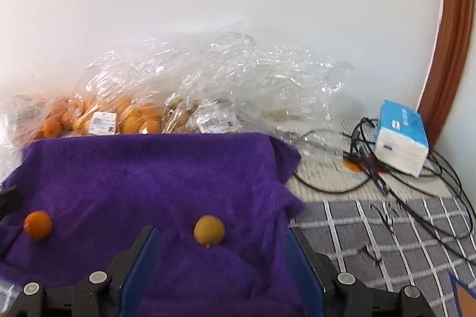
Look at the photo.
- the paler yellow-orange fruit at (209, 230) depth (from camera): 206 millimetres
- depth order the blue tissue pack vs the orange fruit at (37, 224) - farther: the blue tissue pack
- required jaw opening for the paler yellow-orange fruit at (209, 230): 28 millimetres
- range the grey checked cloth at (392, 255) to the blue tissue pack at (400, 138): 177 millimetres
- the grey checked cloth z-depth: 196 millimetres
